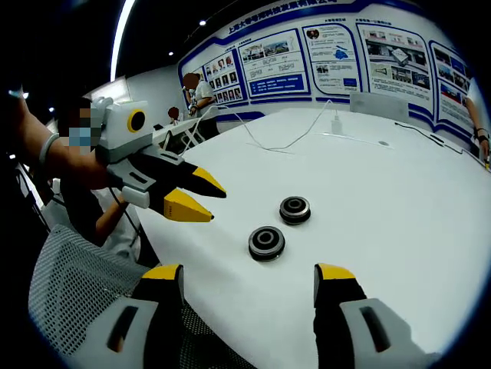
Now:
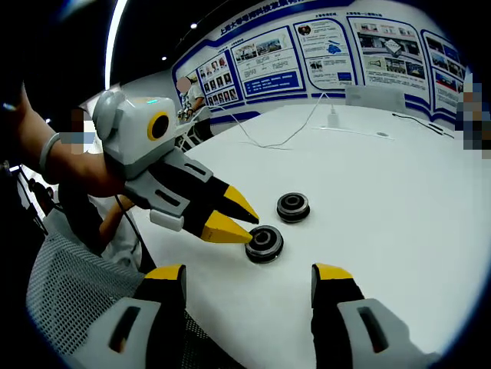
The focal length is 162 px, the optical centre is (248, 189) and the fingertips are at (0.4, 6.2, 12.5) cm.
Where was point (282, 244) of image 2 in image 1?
[284, 244]
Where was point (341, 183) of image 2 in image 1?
[342, 189]
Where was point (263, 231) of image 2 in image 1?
[266, 232]
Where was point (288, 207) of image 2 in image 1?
[290, 210]
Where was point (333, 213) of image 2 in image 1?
[333, 217]
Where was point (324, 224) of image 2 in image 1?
[325, 226]
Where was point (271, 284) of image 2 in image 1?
[273, 282]
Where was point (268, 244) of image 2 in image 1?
[270, 243]
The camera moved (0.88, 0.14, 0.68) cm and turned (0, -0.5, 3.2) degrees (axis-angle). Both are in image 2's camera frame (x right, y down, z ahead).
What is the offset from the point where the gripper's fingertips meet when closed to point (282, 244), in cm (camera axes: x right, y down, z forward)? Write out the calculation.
In image 1: (284, 244)
Lens distortion: small
Without the rotation = (284, 244) rotated by (0, 0.5, -3.2) degrees = (289, 242)
Parallax in x = 289 - 282 = 7 px, too small to triangulate
Depth ~ 17.0 cm
Right of the camera ~ 3.8 cm
Down from the camera ~ 6.0 cm
Offset = (right, down, depth) - fingertips = (3.8, 6.0, 17.0) - (0.4, 6.2, 12.5) = (3.4, -0.2, 4.5) cm
Is that point where the fingertips would close? no
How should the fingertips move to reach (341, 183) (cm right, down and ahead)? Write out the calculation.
In image 1: (342, 189)
Lens distortion: too large to triangulate
Depth ~ 23.8 cm
Right of the camera ~ 15.5 cm
Down from the camera ~ -1.1 cm
Offset = (right, down, depth) - fingertips = (15.5, -1.1, 23.8) - (0.4, 6.2, 12.5) = (15.1, -7.3, 11.3) cm
Is that point where the fingertips would close? no
